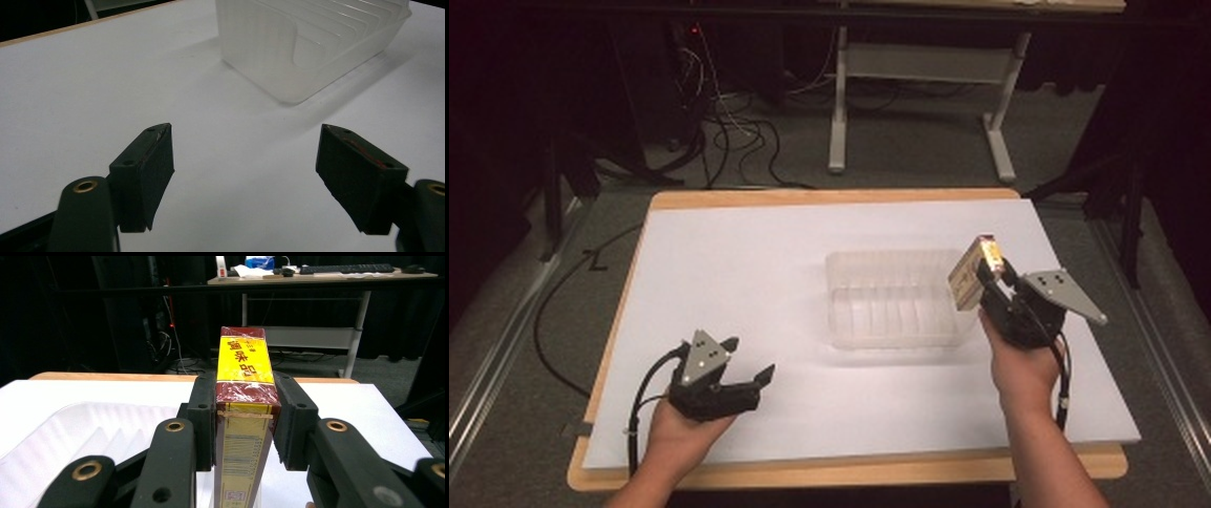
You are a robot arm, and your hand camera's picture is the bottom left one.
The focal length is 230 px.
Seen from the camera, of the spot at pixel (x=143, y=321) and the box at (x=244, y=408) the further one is the spot at pixel (x=143, y=321).
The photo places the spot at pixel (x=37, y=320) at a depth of 4.1ft.
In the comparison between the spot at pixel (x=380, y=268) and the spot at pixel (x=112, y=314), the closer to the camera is the spot at pixel (x=380, y=268).
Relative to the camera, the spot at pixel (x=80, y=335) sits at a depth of 4.5ft.
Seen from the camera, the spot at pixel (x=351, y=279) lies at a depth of 3.2ft.
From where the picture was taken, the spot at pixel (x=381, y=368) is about 5.8ft away.
